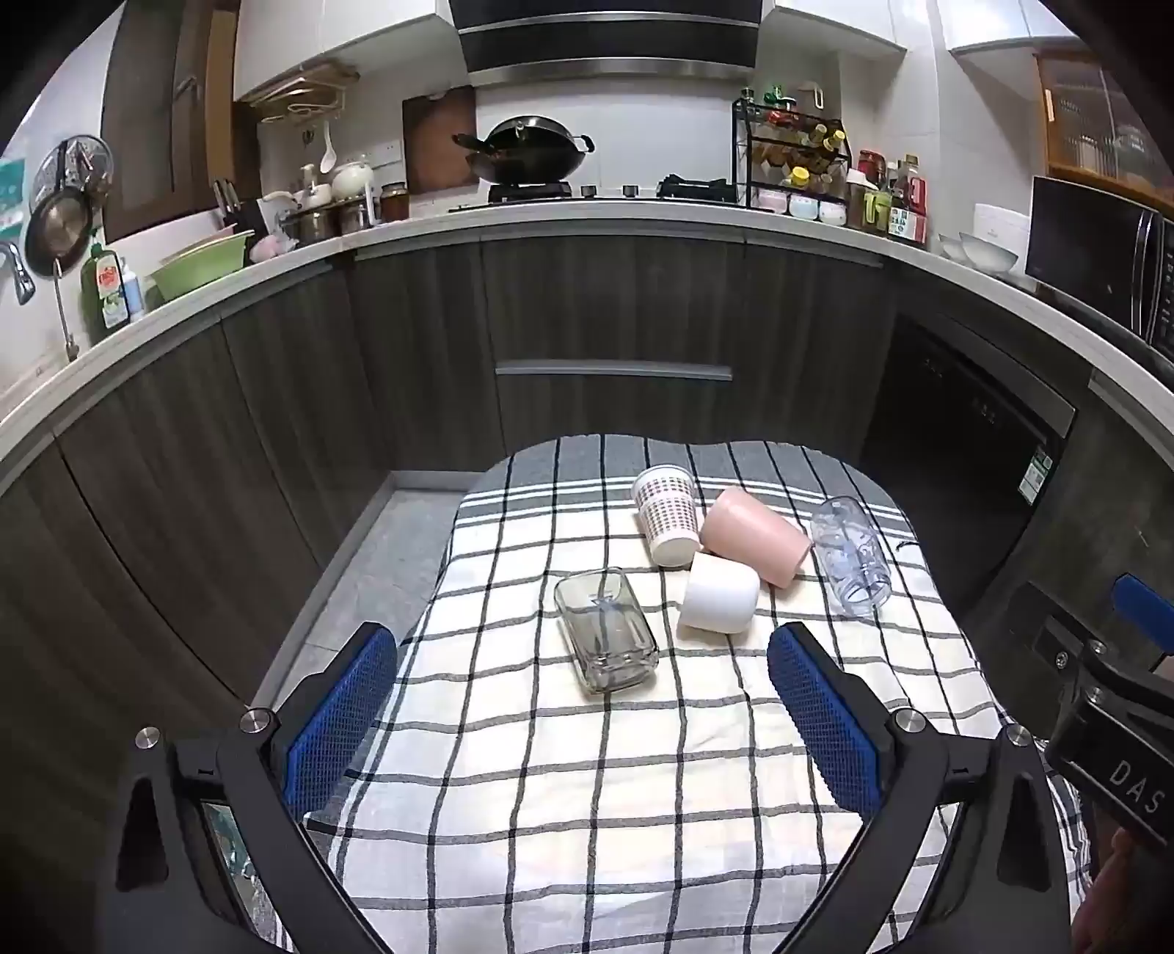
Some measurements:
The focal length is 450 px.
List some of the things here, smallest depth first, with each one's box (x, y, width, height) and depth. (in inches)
clear glass cup: [554, 568, 105, 125], 13.0 in
white cup: [679, 553, 81, 81], 14.3 in
clear glass cup: [811, 496, 81, 120], 15.4 in
pink cup: [700, 487, 112, 101], 16.9 in
white cup: [632, 465, 69, 102], 18.4 in
black wok: [453, 117, 141, 68], 34.1 in
frying pan: [453, 134, 133, 51], 36.8 in

